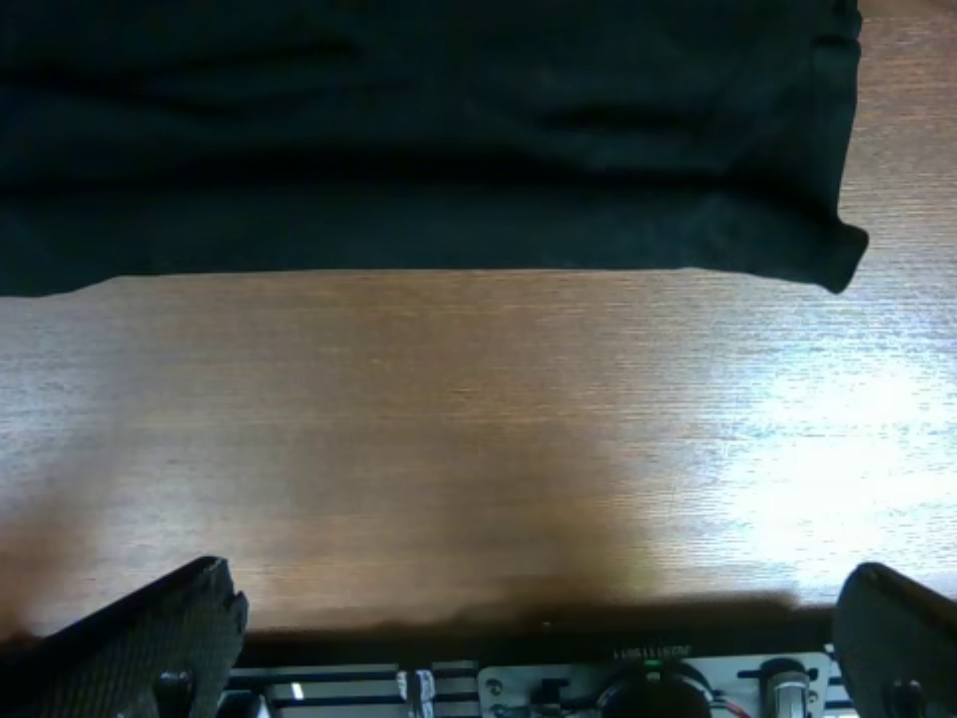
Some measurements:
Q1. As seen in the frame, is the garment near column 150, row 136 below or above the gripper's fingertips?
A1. Above

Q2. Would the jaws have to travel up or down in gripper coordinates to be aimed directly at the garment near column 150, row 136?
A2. Up

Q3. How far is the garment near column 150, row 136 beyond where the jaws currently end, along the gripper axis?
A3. 214 mm

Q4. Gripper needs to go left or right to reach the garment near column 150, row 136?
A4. Left

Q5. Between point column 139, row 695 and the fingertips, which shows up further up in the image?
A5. The fingertips

